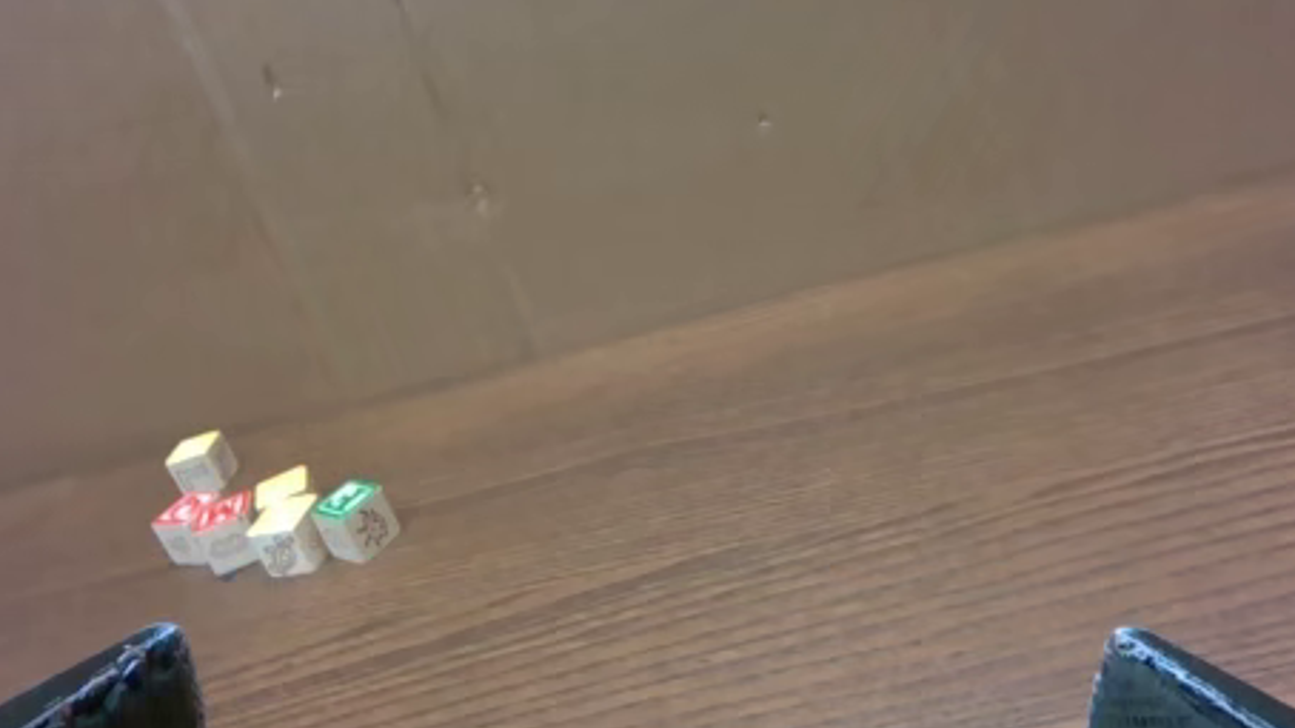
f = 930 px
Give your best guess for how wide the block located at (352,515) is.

Best guess: 3.8 cm.

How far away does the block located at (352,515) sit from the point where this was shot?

The block located at (352,515) sits about 47.9 cm away.

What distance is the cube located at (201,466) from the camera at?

60.7 cm, roughly.

